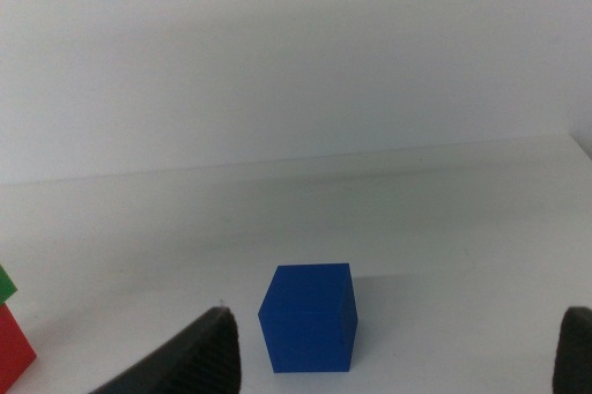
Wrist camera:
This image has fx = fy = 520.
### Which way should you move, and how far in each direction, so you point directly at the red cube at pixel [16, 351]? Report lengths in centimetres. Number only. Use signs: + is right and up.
[-24.7, -14.3]

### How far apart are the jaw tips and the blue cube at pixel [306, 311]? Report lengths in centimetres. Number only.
19.5

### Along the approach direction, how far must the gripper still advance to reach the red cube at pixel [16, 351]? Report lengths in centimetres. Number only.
19.8

